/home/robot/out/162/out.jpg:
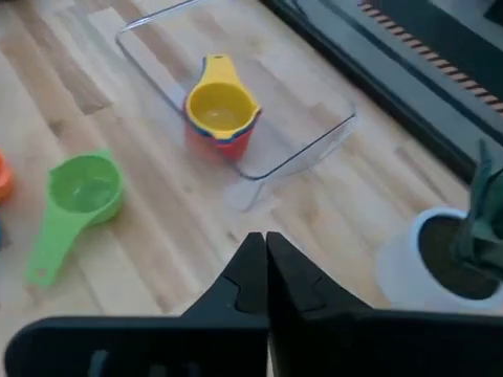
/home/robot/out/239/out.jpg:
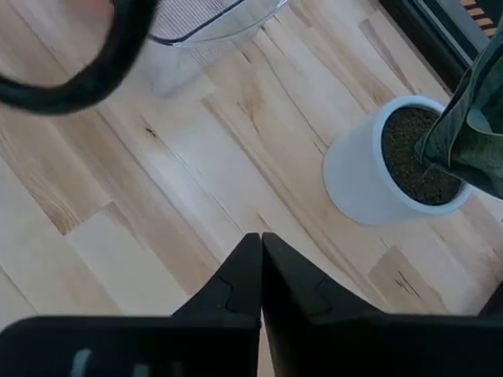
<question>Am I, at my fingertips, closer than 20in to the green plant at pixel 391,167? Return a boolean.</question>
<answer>True</answer>
